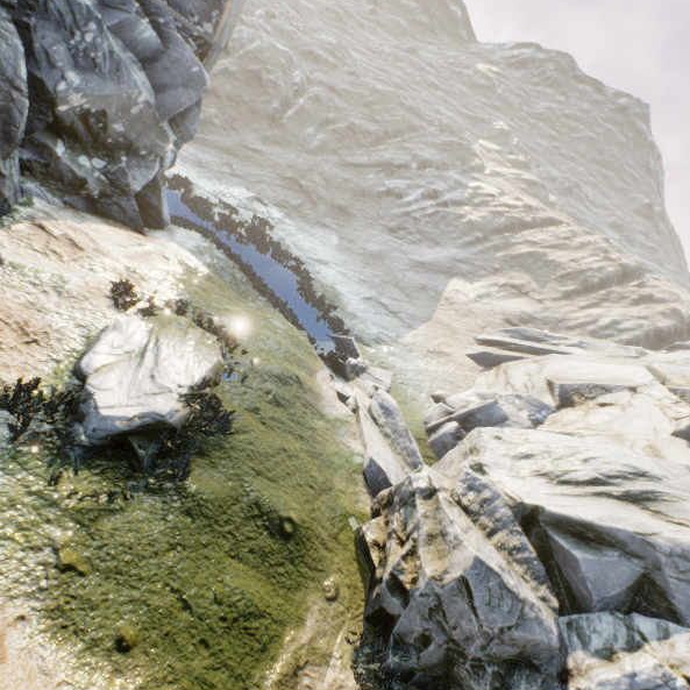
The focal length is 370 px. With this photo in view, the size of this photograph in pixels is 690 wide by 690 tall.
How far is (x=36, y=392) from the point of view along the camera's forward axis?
5.42 meters

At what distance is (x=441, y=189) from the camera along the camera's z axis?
117 ft

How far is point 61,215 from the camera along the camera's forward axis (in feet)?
28.3

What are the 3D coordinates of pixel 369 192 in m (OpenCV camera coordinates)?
(2.14, -13.05, 31.86)

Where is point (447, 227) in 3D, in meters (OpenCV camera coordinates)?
(8.92, -10.20, 32.11)

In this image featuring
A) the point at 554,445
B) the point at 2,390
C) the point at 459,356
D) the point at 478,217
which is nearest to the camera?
the point at 2,390

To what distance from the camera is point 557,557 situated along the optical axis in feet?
24.4

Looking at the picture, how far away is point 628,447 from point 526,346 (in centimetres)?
1047

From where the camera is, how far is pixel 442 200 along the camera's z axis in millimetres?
34154

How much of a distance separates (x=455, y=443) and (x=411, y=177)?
29.7 meters

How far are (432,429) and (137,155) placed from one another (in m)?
13.1

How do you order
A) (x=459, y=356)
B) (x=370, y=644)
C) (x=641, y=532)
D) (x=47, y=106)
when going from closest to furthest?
(x=370, y=644) → (x=641, y=532) → (x=47, y=106) → (x=459, y=356)

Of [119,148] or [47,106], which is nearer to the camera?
[47,106]

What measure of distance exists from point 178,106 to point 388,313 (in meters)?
13.0

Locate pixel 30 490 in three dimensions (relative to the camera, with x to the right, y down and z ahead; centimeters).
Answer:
(-373, 173, 451)

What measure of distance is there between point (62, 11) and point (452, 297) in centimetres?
2273

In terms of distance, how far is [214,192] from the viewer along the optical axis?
22.0m

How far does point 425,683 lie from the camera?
6.07m

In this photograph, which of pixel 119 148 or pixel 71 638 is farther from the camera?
pixel 119 148

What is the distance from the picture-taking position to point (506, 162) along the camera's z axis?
170 ft

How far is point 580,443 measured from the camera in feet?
34.3

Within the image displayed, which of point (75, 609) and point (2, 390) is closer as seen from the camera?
point (75, 609)

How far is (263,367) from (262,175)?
21.5 meters
